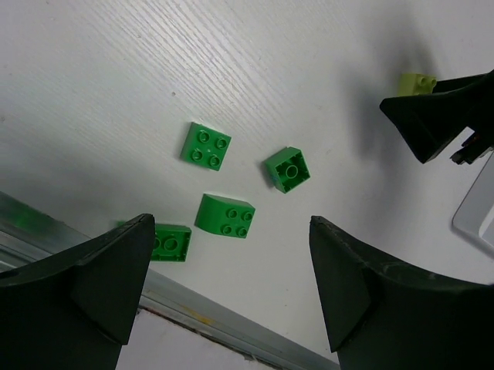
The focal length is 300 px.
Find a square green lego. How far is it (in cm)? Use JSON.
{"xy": [204, 148], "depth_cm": 25.0}
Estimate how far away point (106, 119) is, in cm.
23.1
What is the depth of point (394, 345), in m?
0.07
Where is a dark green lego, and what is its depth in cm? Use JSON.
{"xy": [221, 216], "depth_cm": 27.4}
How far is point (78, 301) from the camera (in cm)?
8.2
